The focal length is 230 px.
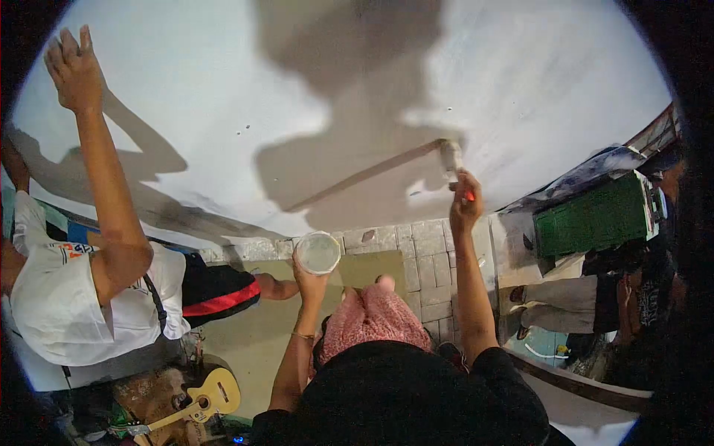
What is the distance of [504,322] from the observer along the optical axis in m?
1.339

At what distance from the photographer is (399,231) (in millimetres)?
1400

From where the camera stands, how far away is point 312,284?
473 millimetres

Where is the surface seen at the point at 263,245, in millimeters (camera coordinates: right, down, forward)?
(-531, 133, 1446)

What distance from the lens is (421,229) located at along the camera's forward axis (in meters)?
1.402

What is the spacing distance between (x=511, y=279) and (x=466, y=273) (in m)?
1.497

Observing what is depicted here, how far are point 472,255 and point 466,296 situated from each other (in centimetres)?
8.2

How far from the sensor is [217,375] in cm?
109.7

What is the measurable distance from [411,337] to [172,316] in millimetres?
588

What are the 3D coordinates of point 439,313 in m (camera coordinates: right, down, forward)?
(0.616, 0.571, 1.312)

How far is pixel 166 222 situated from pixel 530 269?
8.446ft

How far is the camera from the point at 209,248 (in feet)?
4.826

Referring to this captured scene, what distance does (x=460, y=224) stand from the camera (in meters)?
0.403

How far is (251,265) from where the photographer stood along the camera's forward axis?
1.448 metres

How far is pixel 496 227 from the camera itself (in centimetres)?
146.7

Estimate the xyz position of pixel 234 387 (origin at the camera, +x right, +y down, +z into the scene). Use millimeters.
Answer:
(-766, 1139, 1160)
